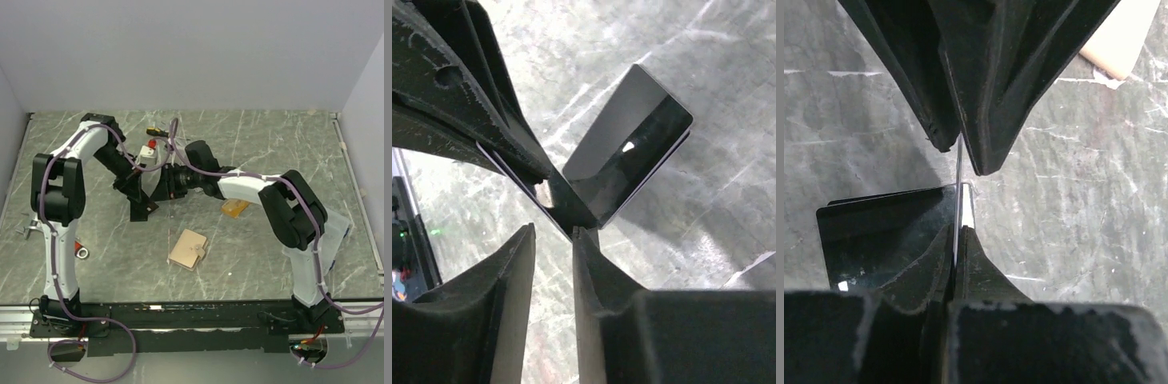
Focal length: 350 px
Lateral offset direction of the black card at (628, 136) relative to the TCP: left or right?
right
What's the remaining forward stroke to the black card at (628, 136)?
about 0.075 metres
